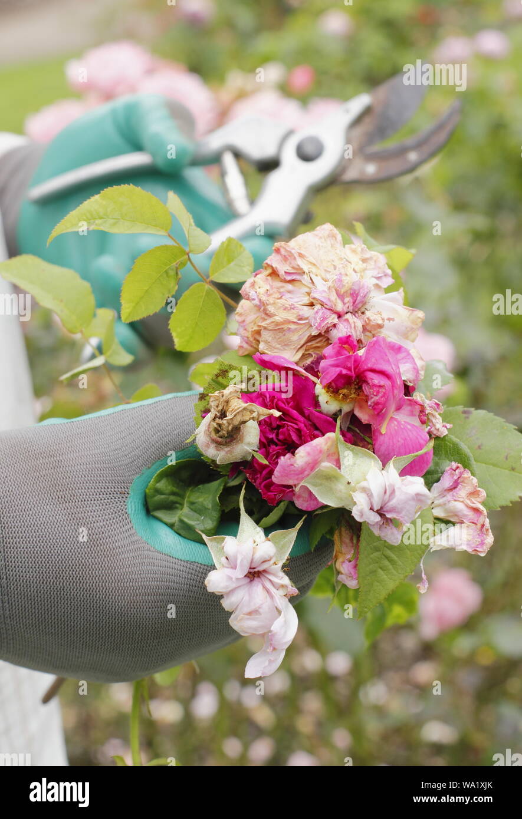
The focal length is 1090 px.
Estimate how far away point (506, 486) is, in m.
0.36
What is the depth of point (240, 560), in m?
0.33
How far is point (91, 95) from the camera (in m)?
0.72
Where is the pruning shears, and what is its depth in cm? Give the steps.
Location: (294, 158)
Edge pixels: (35, 201), (457, 122)
Size in pixels = √((457 − 35)² + (201 − 122)²) = 429 px
Real size ≈ 21.1 cm
Depth = focal length × real size / size in pixels = 1090 × 21.1 / 429 = 53.6 cm
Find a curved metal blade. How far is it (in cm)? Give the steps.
Location: (401, 152)
Edge pixels: (338, 182), (460, 116)
Size in pixels = √((460 − 338)² + (182 − 116)²) = 139 px
Real size ≈ 6.8 cm
Depth = focal length × real size / size in pixels = 1090 × 6.8 / 139 = 53.3 cm
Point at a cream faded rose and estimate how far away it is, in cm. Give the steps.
Location: (321, 299)
Edge pixels: (239, 306), (401, 292)
Size in pixels = √((401 − 239)² + (306 − 292)²) = 163 px
Real size ≈ 5.1 cm
Depth = focal length × real size / size in pixels = 1090 × 5.1 / 163 = 34.1 cm
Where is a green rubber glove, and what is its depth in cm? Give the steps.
Location: (120, 249)
Edge pixels: (120, 340), (149, 94)
Size in pixels = √((149 − 120)² + (340 − 94)²) = 248 px
Real size ≈ 12.5 cm
Depth = focal length × real size / size in pixels = 1090 × 12.5 / 248 = 54.9 cm
